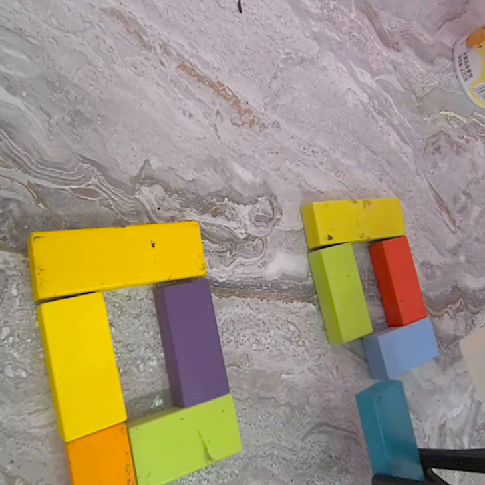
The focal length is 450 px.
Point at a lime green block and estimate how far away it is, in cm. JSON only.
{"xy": [180, 440], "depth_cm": 22.8}
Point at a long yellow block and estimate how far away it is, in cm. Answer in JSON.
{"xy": [87, 259], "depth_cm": 22.1}
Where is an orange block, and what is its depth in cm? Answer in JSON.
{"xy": [100, 462], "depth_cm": 20.8}
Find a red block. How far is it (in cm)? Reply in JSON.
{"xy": [393, 257], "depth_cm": 33.2}
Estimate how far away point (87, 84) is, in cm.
25.4
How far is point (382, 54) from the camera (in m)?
0.395
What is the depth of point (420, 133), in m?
0.401
